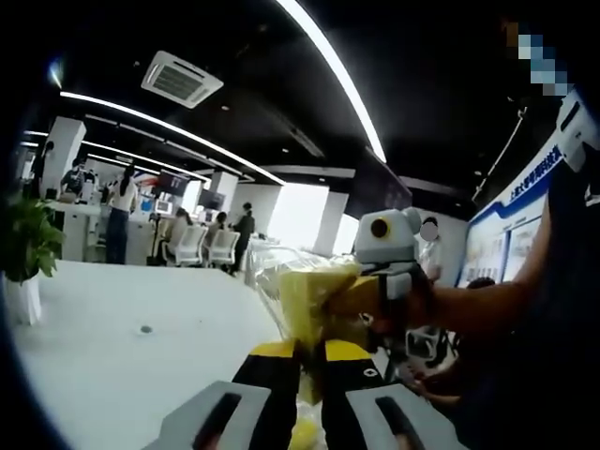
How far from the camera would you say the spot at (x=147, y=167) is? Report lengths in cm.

about 432 cm

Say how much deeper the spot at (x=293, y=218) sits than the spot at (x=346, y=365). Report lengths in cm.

about 520 cm

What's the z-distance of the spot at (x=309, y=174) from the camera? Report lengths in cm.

about 468 cm

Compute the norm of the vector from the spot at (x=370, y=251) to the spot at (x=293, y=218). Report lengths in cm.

about 509 cm

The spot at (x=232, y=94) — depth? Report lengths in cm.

about 206 cm

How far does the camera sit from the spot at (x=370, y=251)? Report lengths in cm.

about 25 cm

